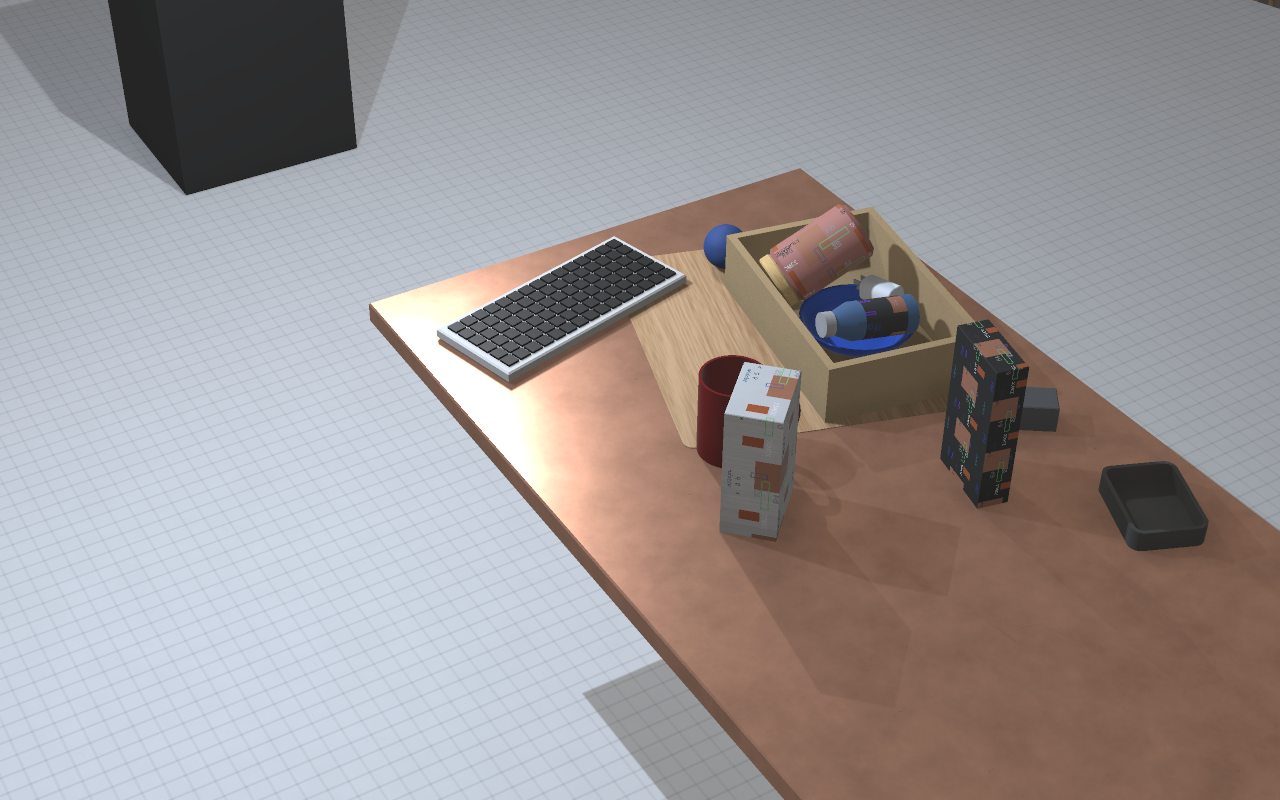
estimated depth of the box @ x=759, y=451 = 1.96 m
farther object (the keyboard @ x=560, y=308 | pixel x=328, y=691) = Pixel x=328, y=691
farther from viewpoint the bottle @ x=870, y=318 vs pixel x=590, y=49 = Pixel x=590, y=49
farther from lens, pixel x=723, y=378 or pixel x=40, y=59 = Pixel x=40, y=59
distance camera to the jar @ x=817, y=254 = 2.29 m
the keyboard @ x=560, y=308 ↔ pixel x=723, y=378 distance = 0.29 m
